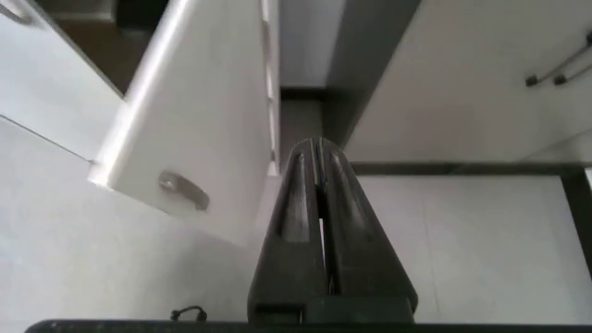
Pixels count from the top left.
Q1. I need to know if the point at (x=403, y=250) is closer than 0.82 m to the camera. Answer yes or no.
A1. no

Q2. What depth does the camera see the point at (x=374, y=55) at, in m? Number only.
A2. 0.531

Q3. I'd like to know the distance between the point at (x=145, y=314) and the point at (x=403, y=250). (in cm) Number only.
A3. 84.1

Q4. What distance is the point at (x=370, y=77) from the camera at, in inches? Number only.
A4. 21.8

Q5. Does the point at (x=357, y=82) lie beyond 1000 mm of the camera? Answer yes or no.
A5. no

